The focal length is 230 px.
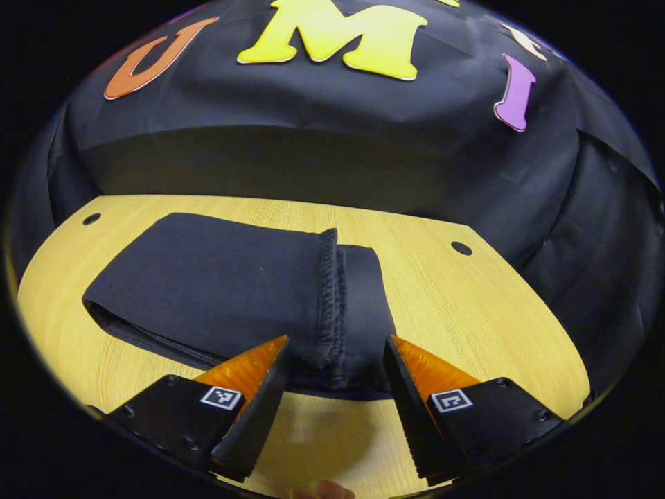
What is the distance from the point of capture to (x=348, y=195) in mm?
407

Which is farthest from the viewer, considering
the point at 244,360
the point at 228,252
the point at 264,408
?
the point at 228,252

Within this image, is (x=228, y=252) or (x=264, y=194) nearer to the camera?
(x=228, y=252)

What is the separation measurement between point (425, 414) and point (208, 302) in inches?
7.84

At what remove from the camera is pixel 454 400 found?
5.9 centimetres

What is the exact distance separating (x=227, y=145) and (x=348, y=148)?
21.7 centimetres

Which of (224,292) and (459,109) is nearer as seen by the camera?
(224,292)

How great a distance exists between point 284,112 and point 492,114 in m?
0.402

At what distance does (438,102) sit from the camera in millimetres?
274

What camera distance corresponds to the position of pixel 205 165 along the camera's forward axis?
0.344 meters

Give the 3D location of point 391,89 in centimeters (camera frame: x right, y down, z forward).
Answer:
(9.0, -30.3, 26.8)

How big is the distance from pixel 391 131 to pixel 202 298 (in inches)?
15.11

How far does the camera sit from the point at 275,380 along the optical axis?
101 millimetres

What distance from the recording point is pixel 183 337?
0.471ft

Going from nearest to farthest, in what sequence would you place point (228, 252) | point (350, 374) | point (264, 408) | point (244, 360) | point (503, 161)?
1. point (264, 408)
2. point (244, 360)
3. point (350, 374)
4. point (228, 252)
5. point (503, 161)

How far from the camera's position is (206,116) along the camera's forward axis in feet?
0.914

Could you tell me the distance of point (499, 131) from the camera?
299 mm

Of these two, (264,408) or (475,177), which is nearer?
(264,408)

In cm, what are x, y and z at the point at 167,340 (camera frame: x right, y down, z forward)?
(-14.6, 8.7, 13.7)

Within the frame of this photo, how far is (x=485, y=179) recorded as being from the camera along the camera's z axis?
0.377 metres

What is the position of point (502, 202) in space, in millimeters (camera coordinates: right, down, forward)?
(412, -134, 414)

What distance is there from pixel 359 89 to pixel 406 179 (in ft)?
0.688

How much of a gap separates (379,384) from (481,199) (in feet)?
1.557
